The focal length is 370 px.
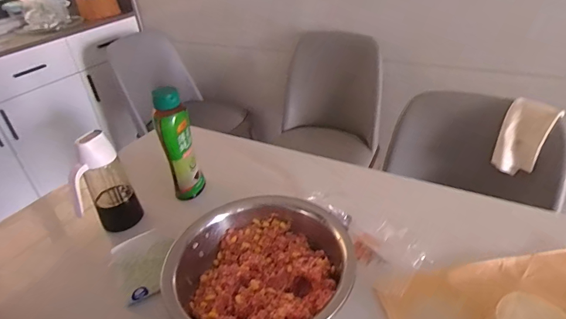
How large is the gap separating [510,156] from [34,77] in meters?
1.786

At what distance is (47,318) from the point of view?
828mm

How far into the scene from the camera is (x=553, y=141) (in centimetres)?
83.5

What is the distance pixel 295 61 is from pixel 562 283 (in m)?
1.225

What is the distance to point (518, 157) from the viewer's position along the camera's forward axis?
2.838ft

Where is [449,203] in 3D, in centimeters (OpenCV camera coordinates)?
(36.2, 9.5, 80.6)

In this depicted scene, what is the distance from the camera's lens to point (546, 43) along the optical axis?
1.387 metres

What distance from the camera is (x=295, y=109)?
1637 mm

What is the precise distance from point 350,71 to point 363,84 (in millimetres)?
79

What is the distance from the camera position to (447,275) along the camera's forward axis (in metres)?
0.598

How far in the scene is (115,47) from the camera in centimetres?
184.2

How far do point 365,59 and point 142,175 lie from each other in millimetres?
894

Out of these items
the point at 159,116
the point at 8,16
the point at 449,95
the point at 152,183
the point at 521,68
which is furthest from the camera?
the point at 8,16

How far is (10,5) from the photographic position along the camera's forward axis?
1729mm

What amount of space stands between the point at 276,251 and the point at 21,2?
6.457 feet

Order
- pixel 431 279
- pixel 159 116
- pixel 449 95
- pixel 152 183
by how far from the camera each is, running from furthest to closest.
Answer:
pixel 152 183
pixel 449 95
pixel 159 116
pixel 431 279

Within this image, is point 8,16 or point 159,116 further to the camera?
point 8,16

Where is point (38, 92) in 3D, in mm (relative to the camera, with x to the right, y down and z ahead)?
(-1063, -290, 1617)

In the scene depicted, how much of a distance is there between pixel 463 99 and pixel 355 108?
0.601 meters

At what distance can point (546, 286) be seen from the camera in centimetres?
57.7

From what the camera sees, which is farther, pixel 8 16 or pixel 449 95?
pixel 8 16

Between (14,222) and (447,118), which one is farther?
(447,118)

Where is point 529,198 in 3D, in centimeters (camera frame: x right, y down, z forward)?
(57.7, 9.1, 86.7)
